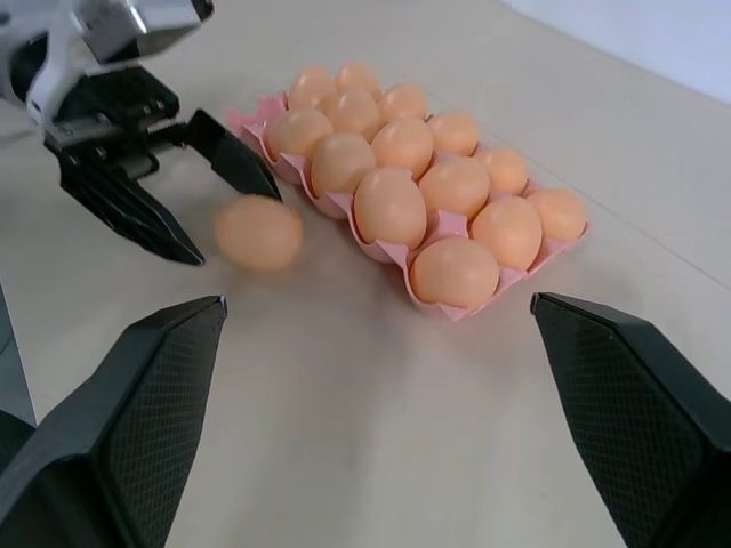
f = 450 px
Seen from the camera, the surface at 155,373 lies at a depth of 6.7 cm.
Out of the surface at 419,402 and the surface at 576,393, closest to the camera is the surface at 576,393.
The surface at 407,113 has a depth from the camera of 32.2 cm.
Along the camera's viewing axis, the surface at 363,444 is 20.4 cm out.
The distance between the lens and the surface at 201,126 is 27.5 cm.
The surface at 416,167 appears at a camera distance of 28.4 cm.
